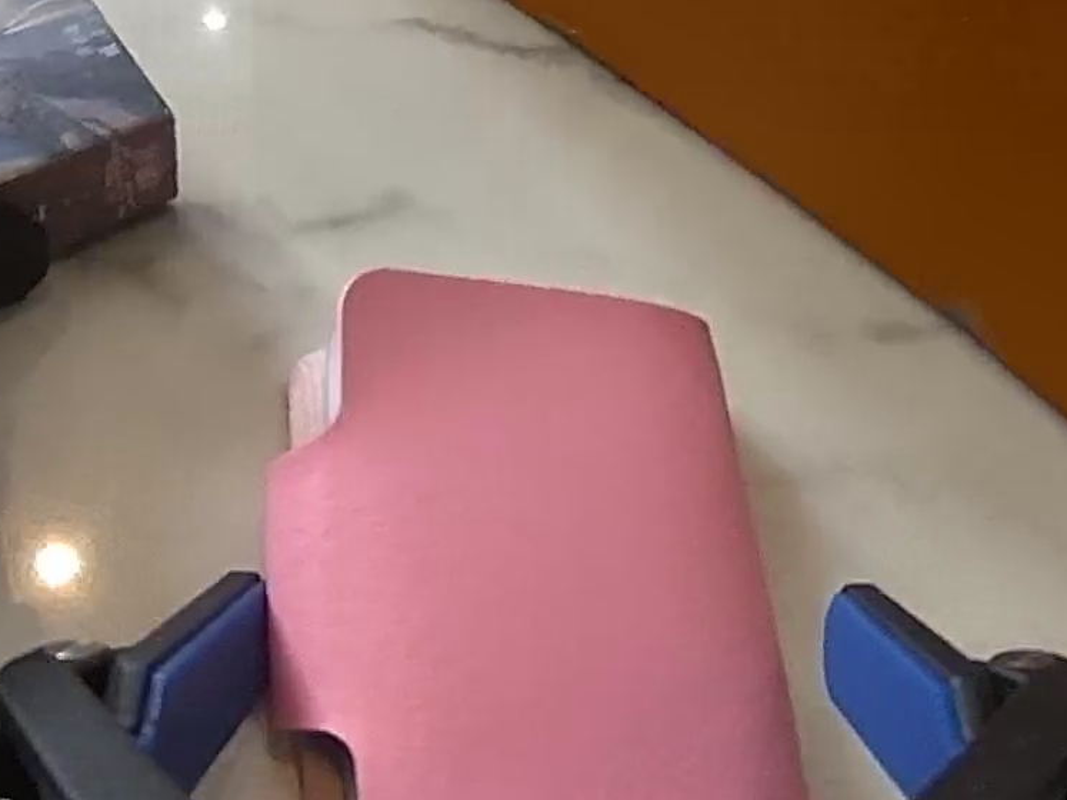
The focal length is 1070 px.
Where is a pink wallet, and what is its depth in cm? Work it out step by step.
Location: (529, 556)
Edge pixels: (267, 602), (765, 569)
Apparent size = √((765 - 267)² + (602 - 569)²) = 499 px
Real size ≈ 6.8 cm
Depth = focal length · real size / apparent size = 1070 · 6.8 / 499 = 14.6 cm
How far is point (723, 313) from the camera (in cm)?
21.4
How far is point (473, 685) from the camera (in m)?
0.123
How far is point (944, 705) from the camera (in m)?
0.098
